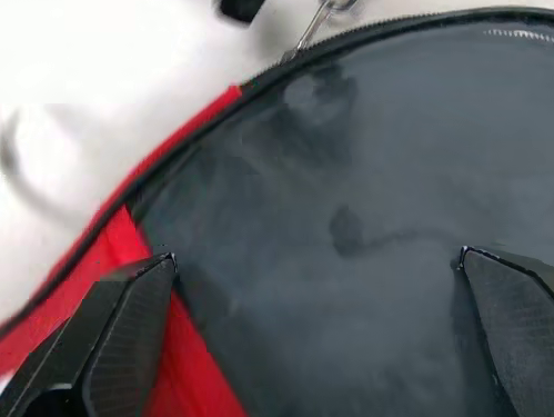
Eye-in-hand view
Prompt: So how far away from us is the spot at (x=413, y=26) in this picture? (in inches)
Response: 5.4

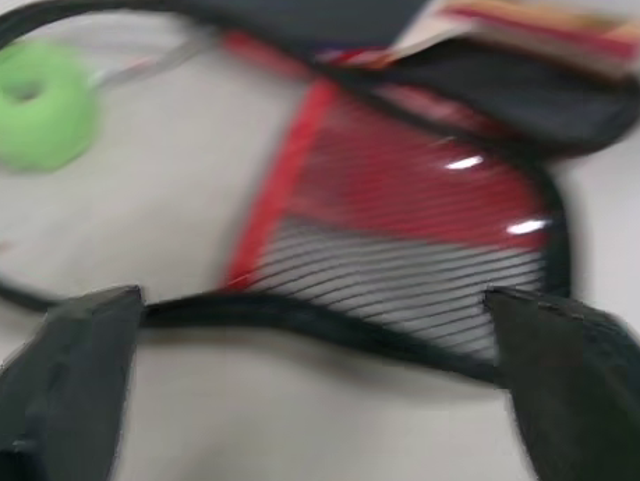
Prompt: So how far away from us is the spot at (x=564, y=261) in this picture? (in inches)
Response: 7.7

